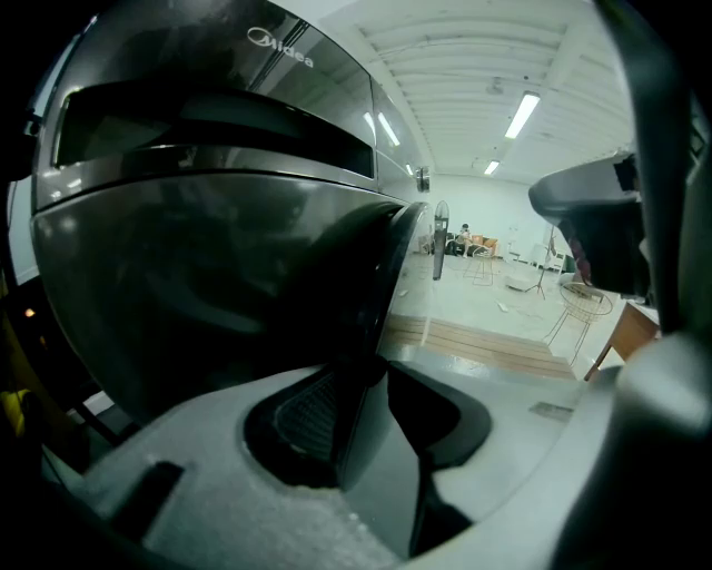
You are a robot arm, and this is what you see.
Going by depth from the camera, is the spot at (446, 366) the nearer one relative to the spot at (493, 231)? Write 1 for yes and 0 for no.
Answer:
1
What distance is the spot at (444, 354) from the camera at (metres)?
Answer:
0.92 metres
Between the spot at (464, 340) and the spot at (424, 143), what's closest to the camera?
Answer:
The spot at (464, 340)
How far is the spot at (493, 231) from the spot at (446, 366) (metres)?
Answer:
5.43 metres
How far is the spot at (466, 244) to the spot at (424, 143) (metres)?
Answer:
3.09 metres
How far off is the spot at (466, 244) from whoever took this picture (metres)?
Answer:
4.56 metres
